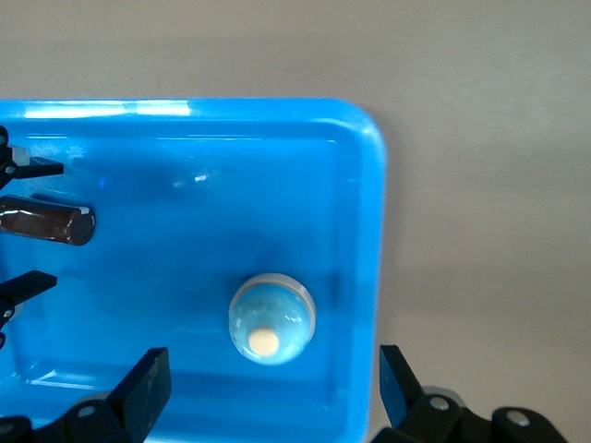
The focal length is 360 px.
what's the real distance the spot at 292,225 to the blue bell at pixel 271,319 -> 6.7 cm
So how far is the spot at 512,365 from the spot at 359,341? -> 12.5 cm
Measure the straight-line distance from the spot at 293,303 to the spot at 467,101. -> 17.5 cm
